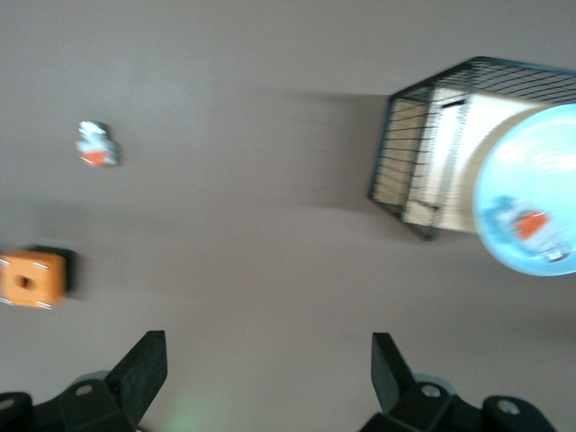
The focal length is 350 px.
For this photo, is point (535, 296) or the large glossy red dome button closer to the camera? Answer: I can't tell, because I don't see any large glossy red dome button.
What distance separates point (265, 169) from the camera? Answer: 54.3 centimetres
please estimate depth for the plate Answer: 38.1 centimetres
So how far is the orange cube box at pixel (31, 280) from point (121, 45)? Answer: 38.3 centimetres
